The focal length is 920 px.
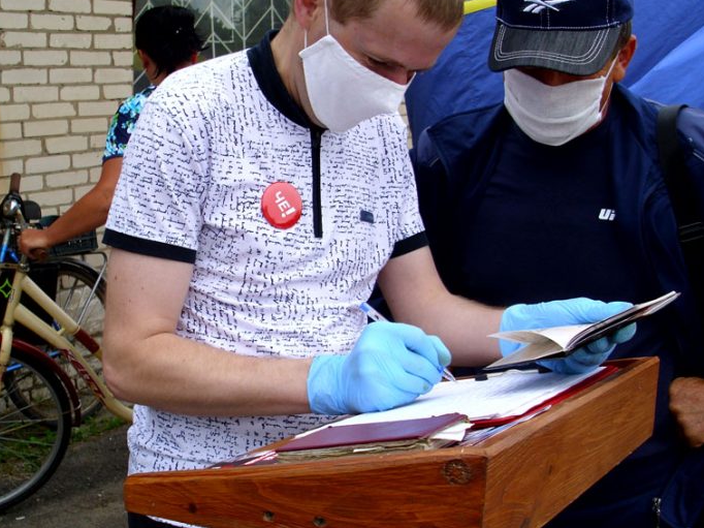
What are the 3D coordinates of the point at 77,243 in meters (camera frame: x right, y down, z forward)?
(-1.36, -0.10, 4.61)

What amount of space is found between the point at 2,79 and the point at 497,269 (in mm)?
3549

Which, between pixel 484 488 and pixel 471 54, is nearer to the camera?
pixel 484 488

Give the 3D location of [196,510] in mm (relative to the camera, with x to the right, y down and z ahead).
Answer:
(-178, 284, 1054)

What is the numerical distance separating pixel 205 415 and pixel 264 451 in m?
0.24

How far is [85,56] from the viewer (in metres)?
4.90

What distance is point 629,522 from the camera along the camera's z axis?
171 centimetres

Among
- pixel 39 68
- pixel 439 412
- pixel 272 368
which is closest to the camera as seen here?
pixel 439 412

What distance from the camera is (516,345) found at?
1508mm

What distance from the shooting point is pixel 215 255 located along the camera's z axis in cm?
137

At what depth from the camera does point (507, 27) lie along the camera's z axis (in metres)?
1.75

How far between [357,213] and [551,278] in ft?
1.60

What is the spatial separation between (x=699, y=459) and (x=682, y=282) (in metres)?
0.37

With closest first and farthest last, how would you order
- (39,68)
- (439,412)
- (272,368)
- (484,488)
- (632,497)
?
(484,488) → (439,412) → (272,368) → (632,497) → (39,68)

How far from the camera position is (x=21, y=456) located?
13.9 feet

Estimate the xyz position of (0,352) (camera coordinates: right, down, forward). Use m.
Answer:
(-1.43, 0.36, 3.79)

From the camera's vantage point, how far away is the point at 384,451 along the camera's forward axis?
93cm

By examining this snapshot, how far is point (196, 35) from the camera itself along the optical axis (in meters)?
4.02

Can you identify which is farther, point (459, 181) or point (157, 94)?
point (459, 181)

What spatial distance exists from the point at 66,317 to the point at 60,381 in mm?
336

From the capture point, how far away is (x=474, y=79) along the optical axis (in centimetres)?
394

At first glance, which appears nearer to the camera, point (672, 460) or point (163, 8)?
point (672, 460)

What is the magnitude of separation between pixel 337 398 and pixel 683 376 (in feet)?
2.98
